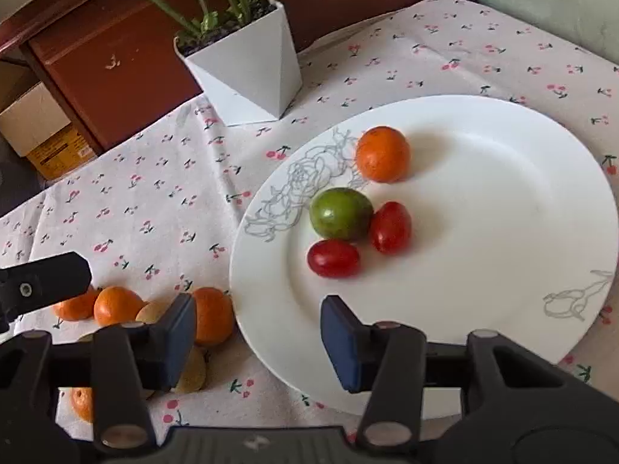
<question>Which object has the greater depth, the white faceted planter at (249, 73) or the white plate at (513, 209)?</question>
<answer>Farther: the white faceted planter</answer>
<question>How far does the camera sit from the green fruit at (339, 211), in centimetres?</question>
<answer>I'd say 21.5 centimetres.</answer>
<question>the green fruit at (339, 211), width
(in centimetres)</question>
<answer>It measures about 3.2 centimetres.</answer>
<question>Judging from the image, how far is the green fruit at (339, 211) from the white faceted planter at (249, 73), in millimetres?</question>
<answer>Roughly 161 millimetres in a straight line.</answer>
